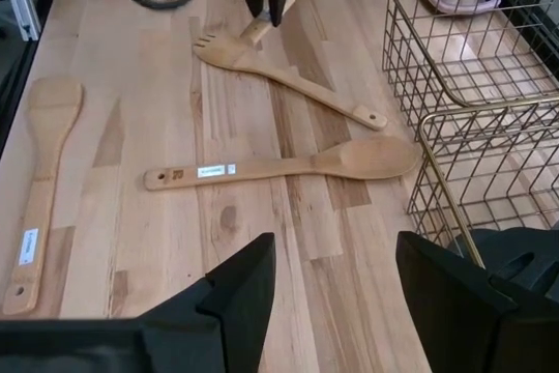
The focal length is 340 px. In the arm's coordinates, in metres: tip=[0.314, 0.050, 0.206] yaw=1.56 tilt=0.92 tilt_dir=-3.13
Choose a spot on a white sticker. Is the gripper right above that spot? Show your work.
White sticker: pixel (28, 248)
Where the gripper would land: (328, 340)
Error right in the picture ≈ -0.290 m
Error up in the picture ≈ 0.080 m
Picture right, in the arm's axes = (cos(yaw), sin(yaw)) = (cos(1.56), sin(1.56)) = (0.011, 1.000)
Picture up, in the arm's axes = (-sin(yaw), cos(yaw)) = (-1.000, 0.011)
Move = error right × picture right + error up × picture up = -0.290 × (0.011, 1.000) + 0.080 × (-1.000, 0.011) = (-0.083, -0.289) m
Target = tip + move = (0.314, 0.050) + (-0.083, -0.289) = (0.231, -0.239) m
Distance to move = √((-0.083)² + (-0.289)²) = 0.301 m
Lined up (within 0.02 m)? 0.301 ≥ 0.02, so no
